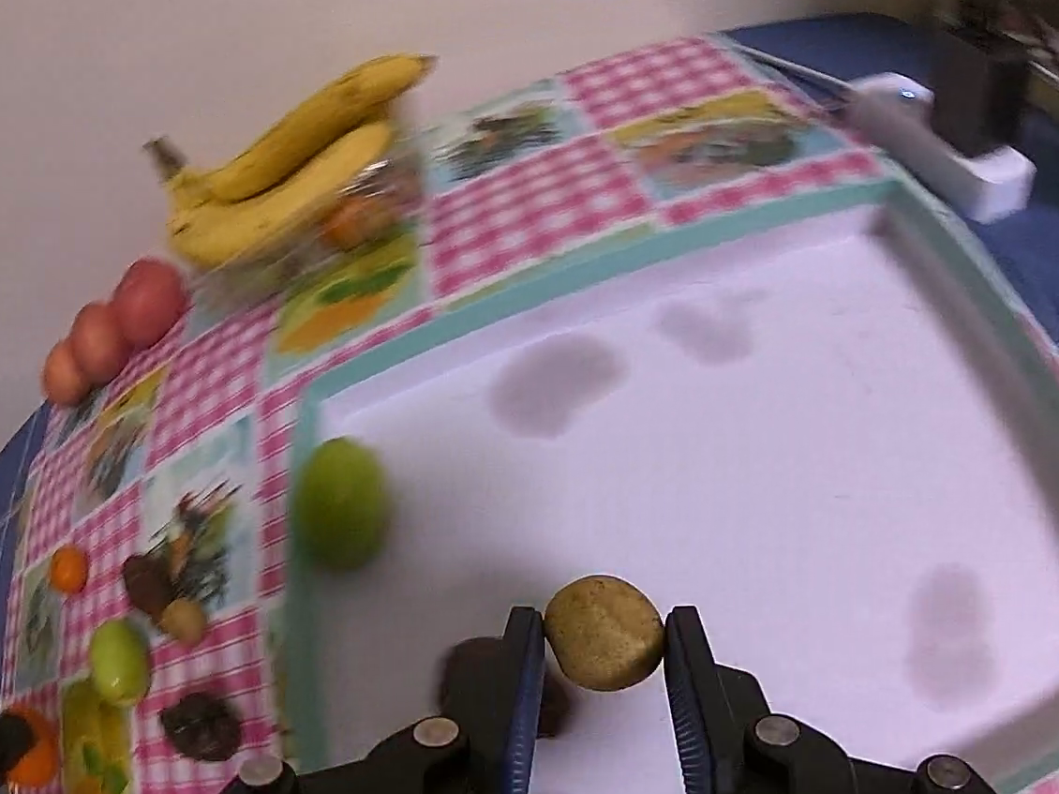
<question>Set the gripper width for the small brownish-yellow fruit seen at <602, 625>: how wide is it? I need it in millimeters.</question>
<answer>23 millimeters, roughly.</answer>
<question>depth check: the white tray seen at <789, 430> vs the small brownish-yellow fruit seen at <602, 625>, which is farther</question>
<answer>The white tray is farther.</answer>
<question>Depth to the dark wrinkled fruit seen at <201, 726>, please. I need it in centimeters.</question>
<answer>It's roughly 18.1 centimeters from the lens.</answer>
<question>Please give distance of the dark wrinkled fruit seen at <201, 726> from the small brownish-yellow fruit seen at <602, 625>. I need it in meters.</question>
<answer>Straight line: 0.195 meters.</answer>
